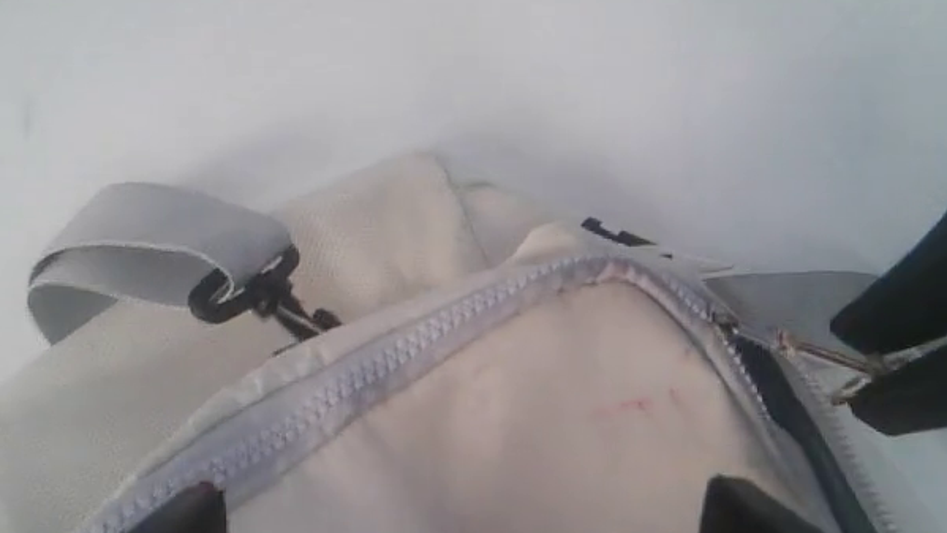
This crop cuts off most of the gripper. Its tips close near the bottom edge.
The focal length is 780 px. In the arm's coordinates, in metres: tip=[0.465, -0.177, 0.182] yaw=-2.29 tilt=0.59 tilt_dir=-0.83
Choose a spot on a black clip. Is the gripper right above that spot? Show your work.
Black clip: at (249, 296)
Going straight down, the gripper lands at: (426, 518)
Offset right in the image ~ -0.059 m
Offset up in the image ~ 0.072 m
Image right, in the arm's axes = (cos(yaw), sin(yaw)) = (cos(-2.29), sin(-2.29)) = (-0.659, -0.752)
Image up, in the arm's axes = (-sin(yaw), cos(yaw)) = (0.752, -0.659)
Move = offset right * image right + offset up * image up = -0.059 * (-0.659, -0.752) + 0.072 * (0.752, -0.659) = (0.093, -0.003) m
New position = tip + move = (0.465, -0.177) + (0.093, -0.003) = (0.558, -0.180) m
Distance to move = sqrt(0.093**2 + (-0.003)**2) = 0.093 m
Lined up (within 0.02 m)? 0.093 >= 0.02, so no
